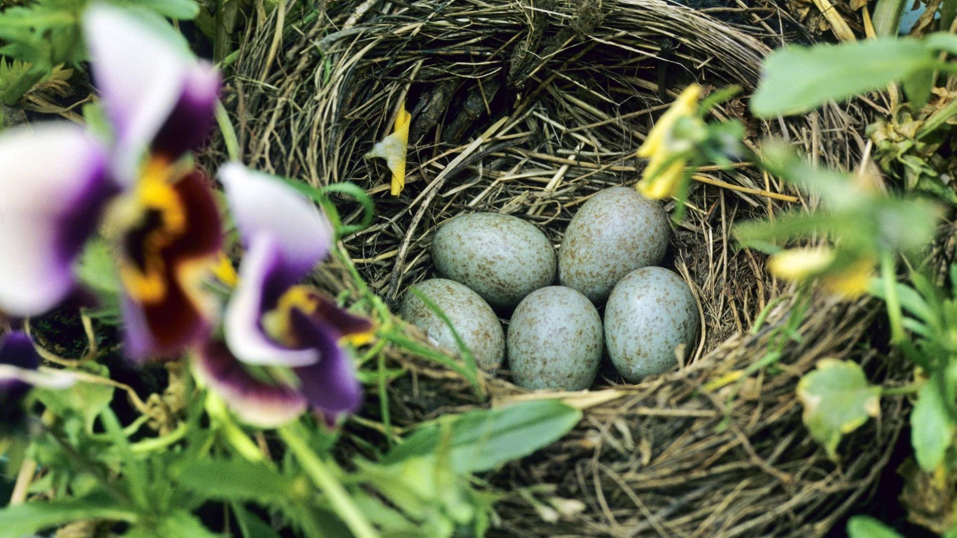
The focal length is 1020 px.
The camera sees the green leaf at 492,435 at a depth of 0.215 meters.
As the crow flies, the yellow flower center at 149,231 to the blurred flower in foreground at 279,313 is 0.027 meters.
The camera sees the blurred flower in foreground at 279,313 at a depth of 0.183 meters.
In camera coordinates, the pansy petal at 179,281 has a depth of 0.175 meters.
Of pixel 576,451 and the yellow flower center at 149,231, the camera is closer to the yellow flower center at 149,231.
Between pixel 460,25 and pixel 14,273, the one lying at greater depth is pixel 460,25.
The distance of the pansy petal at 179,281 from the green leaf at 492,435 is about 0.075 meters.
